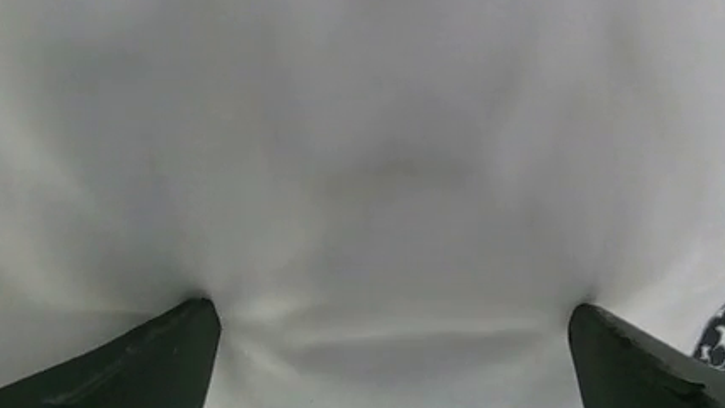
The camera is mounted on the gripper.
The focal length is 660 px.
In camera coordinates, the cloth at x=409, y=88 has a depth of 13 centimeters.
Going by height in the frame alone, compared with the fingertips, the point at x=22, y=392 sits lower.
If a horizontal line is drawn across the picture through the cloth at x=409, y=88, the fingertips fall below it.
